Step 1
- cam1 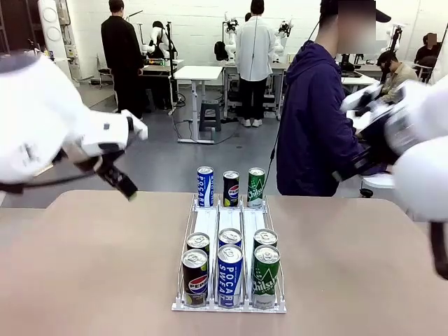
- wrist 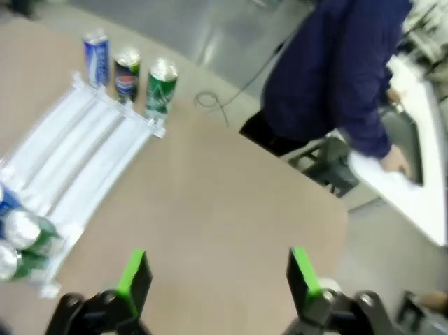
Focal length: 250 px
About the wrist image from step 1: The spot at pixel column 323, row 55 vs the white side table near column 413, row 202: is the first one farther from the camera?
No
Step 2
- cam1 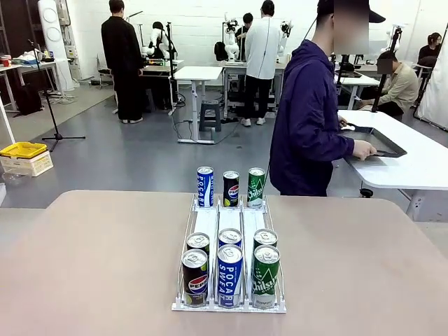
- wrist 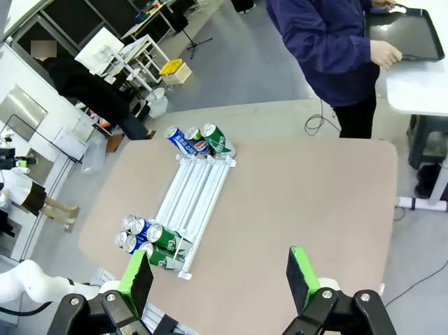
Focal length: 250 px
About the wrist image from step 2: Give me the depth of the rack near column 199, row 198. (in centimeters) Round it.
79 cm
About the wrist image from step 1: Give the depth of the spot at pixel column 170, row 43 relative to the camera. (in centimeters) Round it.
185 cm
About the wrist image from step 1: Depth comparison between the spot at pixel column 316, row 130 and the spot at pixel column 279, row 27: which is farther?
The spot at pixel column 279, row 27
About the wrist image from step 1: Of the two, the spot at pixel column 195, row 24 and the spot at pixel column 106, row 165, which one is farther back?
The spot at pixel column 195, row 24
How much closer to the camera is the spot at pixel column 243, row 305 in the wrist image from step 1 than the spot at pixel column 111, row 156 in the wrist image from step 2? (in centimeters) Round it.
291 cm
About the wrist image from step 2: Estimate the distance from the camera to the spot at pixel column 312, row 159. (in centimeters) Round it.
66 cm
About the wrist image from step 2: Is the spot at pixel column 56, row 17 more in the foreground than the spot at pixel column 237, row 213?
No
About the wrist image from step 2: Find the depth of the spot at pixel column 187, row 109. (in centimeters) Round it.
287 cm
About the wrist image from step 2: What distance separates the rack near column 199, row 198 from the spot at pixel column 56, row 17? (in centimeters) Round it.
473 cm
